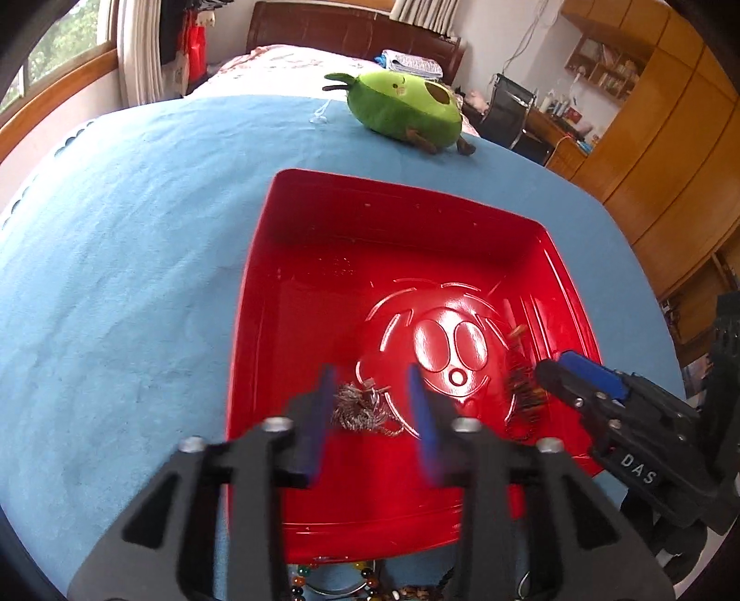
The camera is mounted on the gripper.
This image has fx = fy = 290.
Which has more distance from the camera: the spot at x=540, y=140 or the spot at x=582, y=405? spot at x=540, y=140
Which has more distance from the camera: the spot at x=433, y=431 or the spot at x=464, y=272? spot at x=464, y=272
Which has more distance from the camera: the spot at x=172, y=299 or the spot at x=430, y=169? spot at x=430, y=169
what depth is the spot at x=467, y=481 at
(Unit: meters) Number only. 0.064
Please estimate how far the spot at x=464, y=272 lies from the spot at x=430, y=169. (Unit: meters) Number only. 0.175
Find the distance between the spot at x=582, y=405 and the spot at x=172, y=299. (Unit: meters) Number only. 0.273
